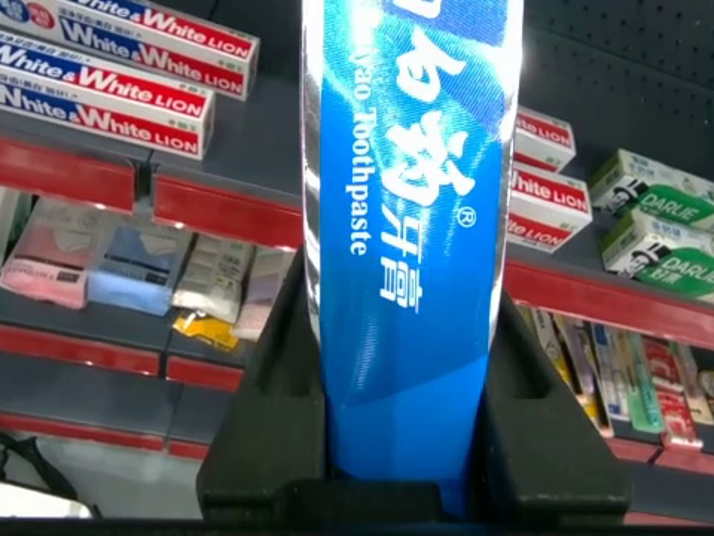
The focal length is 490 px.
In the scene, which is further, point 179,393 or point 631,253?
point 179,393

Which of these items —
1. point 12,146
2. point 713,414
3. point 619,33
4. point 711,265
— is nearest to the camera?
point 12,146

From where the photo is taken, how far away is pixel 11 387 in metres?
0.968

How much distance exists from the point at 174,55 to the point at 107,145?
0.097 m

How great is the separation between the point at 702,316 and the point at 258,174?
439 millimetres

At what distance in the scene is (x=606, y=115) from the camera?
0.613m

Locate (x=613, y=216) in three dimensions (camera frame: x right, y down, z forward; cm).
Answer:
(25.7, -5.1, 50.9)

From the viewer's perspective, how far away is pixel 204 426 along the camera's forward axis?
3.384 ft

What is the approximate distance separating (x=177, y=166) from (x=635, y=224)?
389 millimetres

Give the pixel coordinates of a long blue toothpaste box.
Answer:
[409, 177]

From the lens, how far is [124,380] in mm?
1032

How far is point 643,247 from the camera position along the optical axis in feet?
1.436

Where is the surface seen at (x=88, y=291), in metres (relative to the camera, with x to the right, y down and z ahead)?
(-0.394, 0.034, 0.710)

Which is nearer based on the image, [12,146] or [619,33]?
[12,146]

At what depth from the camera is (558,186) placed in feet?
1.376

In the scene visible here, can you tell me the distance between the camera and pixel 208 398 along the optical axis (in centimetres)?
106.2

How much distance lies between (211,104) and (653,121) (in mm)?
559

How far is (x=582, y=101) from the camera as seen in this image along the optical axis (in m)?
0.610
